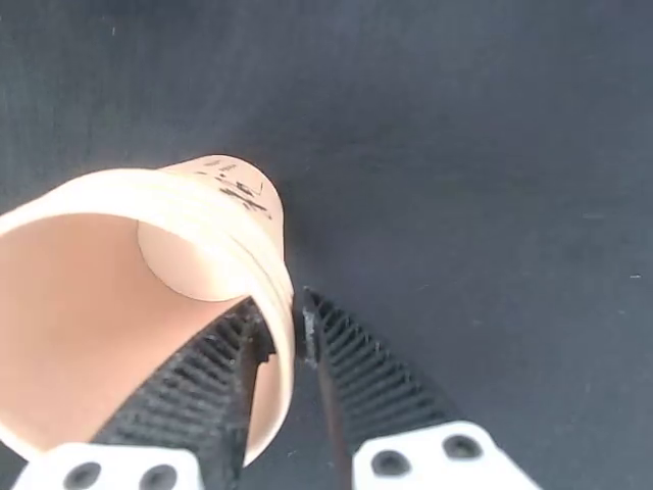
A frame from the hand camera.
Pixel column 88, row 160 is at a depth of 7.8 inches.
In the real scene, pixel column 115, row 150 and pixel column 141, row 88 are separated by 1.1 inches, point to point.
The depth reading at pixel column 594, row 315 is 10.4 inches.
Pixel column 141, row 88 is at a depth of 7.7 inches.
